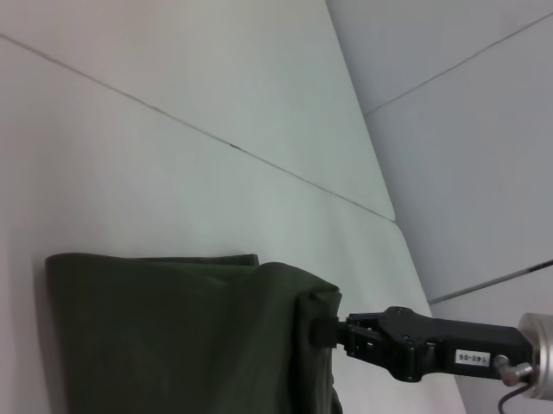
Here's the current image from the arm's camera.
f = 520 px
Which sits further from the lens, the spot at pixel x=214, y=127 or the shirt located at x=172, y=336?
The spot at pixel x=214, y=127 sits farther back.
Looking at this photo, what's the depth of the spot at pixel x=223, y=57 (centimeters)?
Looks like 60.9 cm.
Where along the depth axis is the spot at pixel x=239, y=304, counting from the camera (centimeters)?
Roughly 38.6 cm.
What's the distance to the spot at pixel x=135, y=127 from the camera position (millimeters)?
425 mm.
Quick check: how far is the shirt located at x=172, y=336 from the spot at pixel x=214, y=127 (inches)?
Just about 10.1 in.
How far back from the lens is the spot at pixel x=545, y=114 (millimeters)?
I'd estimate 840 mm.
